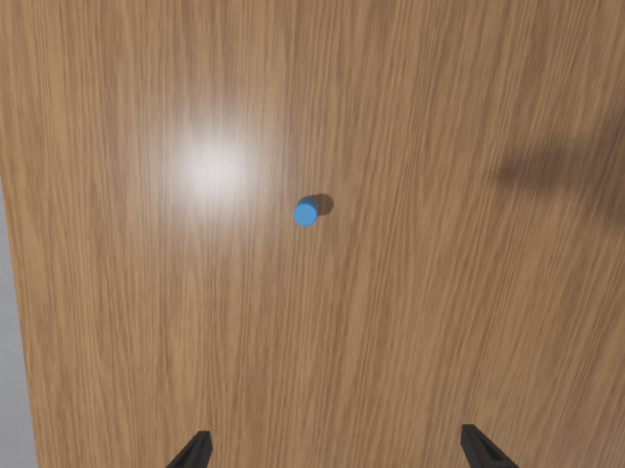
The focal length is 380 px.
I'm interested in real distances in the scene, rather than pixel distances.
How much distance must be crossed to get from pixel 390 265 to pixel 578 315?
0.22 metres

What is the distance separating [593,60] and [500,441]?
1.416ft

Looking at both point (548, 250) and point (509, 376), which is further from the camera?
point (509, 376)

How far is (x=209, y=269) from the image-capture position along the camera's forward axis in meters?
0.42

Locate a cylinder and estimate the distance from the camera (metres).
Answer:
[306,212], 0.357 metres

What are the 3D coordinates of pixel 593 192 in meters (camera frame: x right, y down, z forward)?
(0.281, -0.042, 0.380)

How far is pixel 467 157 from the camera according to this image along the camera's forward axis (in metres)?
0.38

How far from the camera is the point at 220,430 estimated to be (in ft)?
1.56

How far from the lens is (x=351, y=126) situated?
37.1cm

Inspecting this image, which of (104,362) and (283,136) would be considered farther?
(104,362)

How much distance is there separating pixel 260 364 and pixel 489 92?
37.9 cm

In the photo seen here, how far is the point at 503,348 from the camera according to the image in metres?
0.43

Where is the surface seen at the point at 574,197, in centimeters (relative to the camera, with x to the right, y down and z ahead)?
(26.4, -3.7, 38.2)

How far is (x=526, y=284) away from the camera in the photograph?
410 millimetres

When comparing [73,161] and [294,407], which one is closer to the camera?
[73,161]

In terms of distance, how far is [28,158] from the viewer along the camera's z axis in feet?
1.28

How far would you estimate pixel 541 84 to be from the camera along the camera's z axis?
0.35 metres

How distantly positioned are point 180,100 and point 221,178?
3.29 inches
